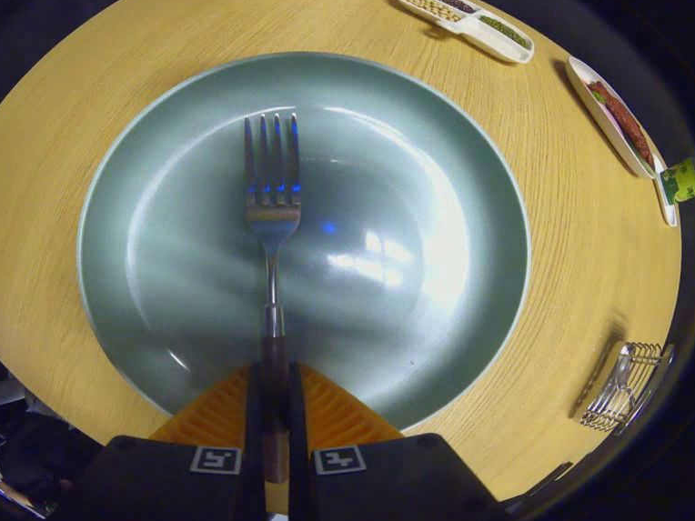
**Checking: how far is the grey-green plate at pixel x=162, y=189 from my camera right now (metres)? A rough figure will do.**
The grey-green plate at pixel x=162, y=189 sits about 0.13 metres away.

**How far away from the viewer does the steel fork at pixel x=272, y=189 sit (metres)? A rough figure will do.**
Close to 0.14 metres.

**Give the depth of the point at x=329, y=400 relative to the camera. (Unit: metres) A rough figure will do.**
0.11 metres or so.

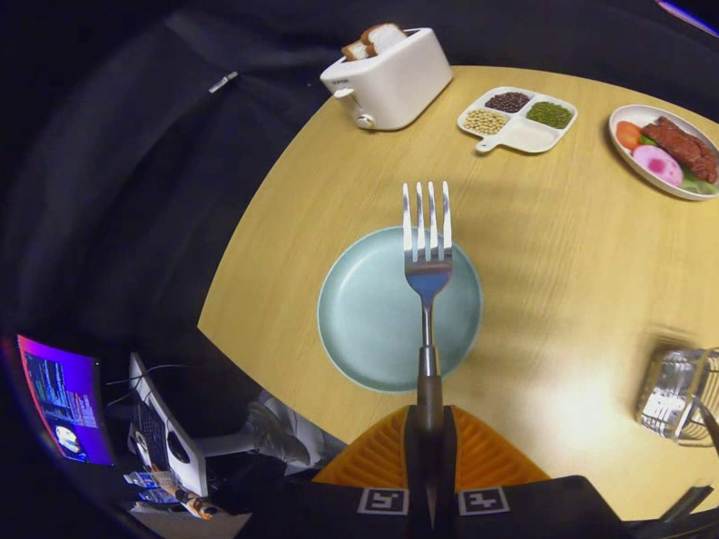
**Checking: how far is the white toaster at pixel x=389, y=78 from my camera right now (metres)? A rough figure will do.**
The white toaster at pixel x=389, y=78 sits about 0.36 metres away.

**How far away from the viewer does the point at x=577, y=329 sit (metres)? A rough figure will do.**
Close to 0.24 metres.

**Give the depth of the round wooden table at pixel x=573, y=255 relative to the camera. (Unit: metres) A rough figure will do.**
0.26 metres or so.

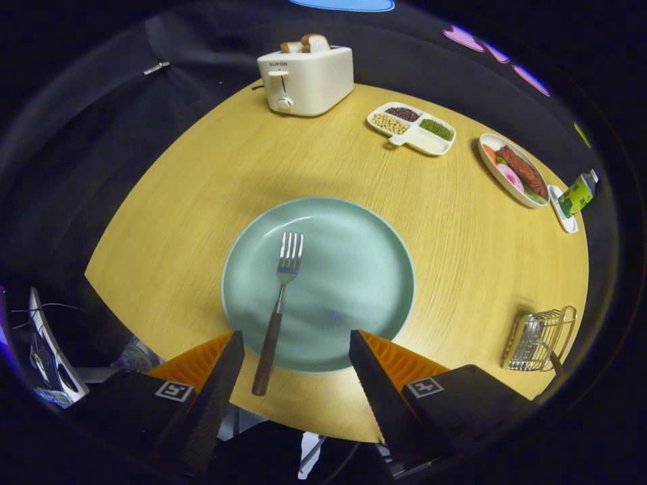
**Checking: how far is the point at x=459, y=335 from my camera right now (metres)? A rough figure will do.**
The point at x=459, y=335 sits about 0.21 metres away.

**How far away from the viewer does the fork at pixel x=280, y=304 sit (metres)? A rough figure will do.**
Close to 0.22 metres.

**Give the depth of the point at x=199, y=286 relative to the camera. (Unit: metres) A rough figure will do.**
0.24 metres or so.

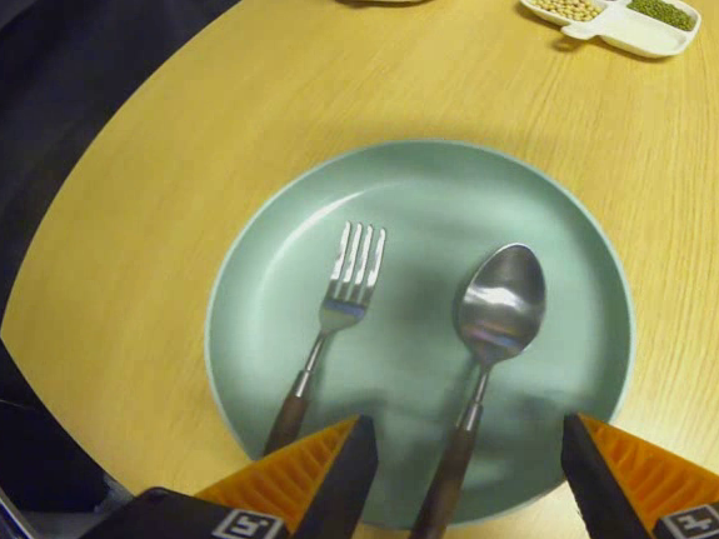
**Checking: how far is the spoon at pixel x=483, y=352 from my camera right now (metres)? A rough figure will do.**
The spoon at pixel x=483, y=352 sits about 0.18 metres away.

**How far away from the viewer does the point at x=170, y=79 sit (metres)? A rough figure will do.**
Close to 0.40 metres.

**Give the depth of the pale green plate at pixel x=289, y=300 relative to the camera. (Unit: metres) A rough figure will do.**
0.22 metres or so.

